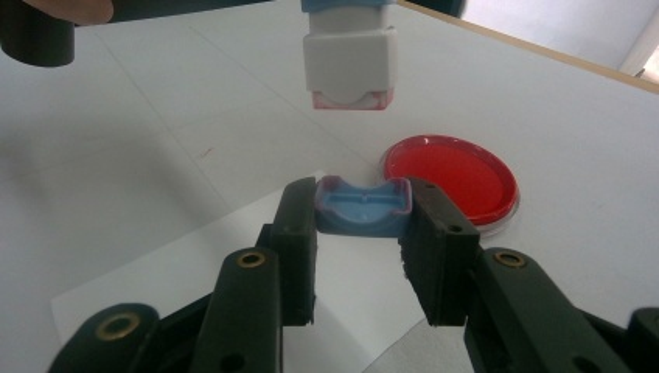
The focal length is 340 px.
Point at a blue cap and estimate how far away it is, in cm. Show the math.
Pixel: (362, 205)
Edges: (314, 205), (410, 209)
Size in the image = sqrt((410 - 314)^2 + (209 - 205)^2) = 96 px
True size ≈ 2.4 cm
Distance = focal length * true size / size in the image = 340 * 2.4 / 96 = 8.5 cm
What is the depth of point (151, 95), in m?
0.272
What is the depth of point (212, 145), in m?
0.229
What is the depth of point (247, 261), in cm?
6.8
